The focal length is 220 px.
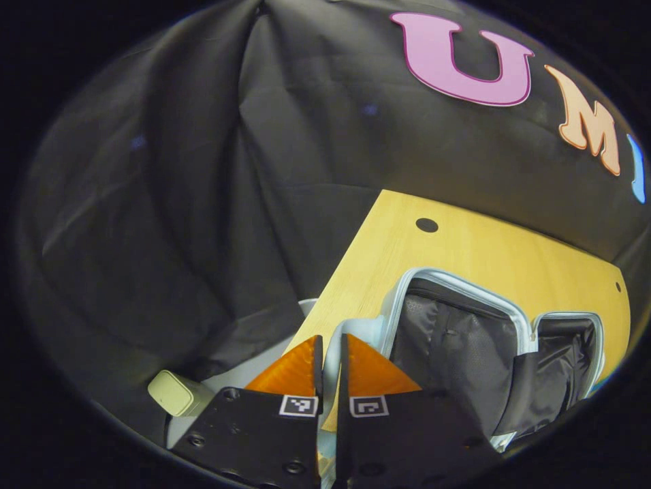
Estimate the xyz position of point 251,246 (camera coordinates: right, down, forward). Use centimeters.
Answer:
(-23.9, 0.7, 67.6)

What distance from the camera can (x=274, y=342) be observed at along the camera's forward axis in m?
0.82

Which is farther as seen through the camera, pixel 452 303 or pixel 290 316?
pixel 290 316

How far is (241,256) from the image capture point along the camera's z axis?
666mm

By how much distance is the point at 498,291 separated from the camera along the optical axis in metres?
0.30

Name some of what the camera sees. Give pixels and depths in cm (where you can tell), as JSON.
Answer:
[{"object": "small light-blue suitcase", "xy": [455, 288], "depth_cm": 23.5}, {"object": "wooden table", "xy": [466, 247], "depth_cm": 39.0}, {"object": "pale green block", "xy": [180, 393]}, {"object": "lid", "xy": [353, 329]}]

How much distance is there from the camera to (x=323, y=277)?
89.8 cm

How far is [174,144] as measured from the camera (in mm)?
358

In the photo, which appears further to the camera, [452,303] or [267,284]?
[267,284]

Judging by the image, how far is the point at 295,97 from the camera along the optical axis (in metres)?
0.43

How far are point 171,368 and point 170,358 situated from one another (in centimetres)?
6.5

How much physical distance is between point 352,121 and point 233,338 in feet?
2.93

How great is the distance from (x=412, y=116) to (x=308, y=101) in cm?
25.1

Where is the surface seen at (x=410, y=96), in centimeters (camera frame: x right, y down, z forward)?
(17.6, -36.3, 33.9)

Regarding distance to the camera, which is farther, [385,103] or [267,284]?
[267,284]

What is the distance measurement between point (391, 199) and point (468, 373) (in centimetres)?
47.7

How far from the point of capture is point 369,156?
504 mm

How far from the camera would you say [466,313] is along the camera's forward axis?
23.4 centimetres
